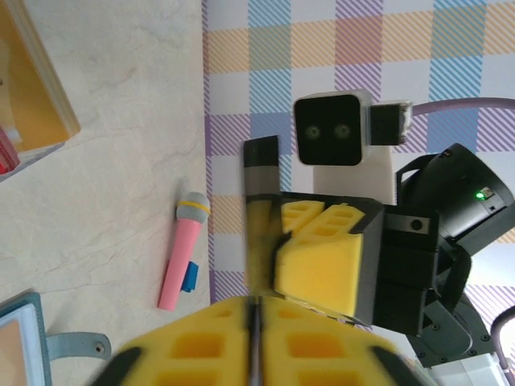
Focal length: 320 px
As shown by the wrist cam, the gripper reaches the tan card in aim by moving up.
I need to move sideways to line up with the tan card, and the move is 4.5 inches left.
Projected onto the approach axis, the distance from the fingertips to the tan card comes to 3.9 inches.
